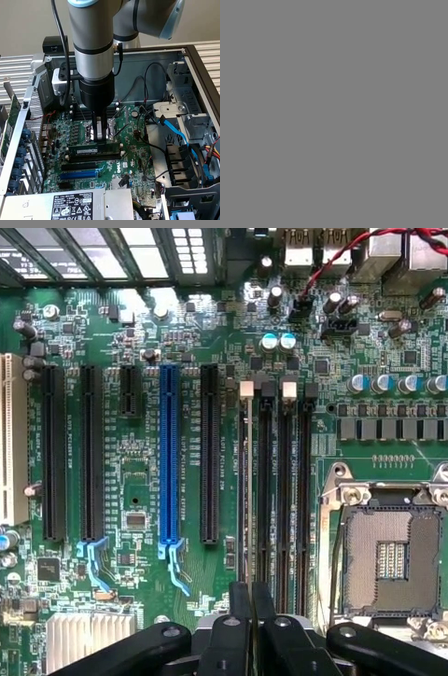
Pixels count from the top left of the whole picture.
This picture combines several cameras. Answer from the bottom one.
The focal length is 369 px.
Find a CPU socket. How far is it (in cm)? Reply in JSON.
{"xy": [388, 555], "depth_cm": 19.2}
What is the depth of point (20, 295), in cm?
19.3
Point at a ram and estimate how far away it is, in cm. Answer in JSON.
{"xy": [244, 488], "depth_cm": 19.3}
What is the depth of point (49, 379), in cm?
18.5
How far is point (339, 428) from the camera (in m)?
0.188
